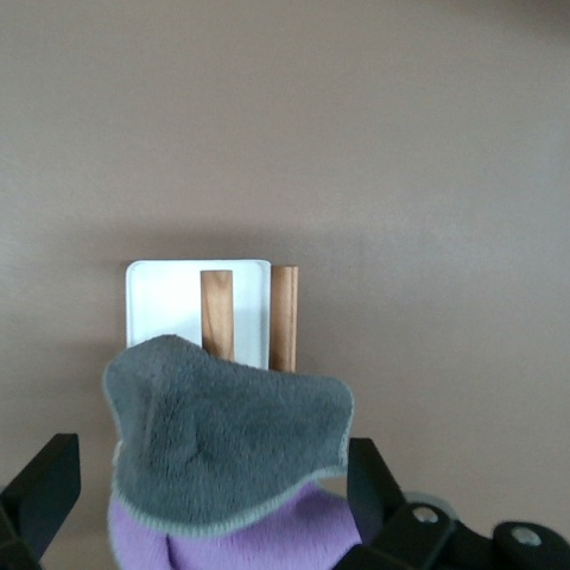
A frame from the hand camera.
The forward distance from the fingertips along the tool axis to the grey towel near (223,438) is 0.8 inches.
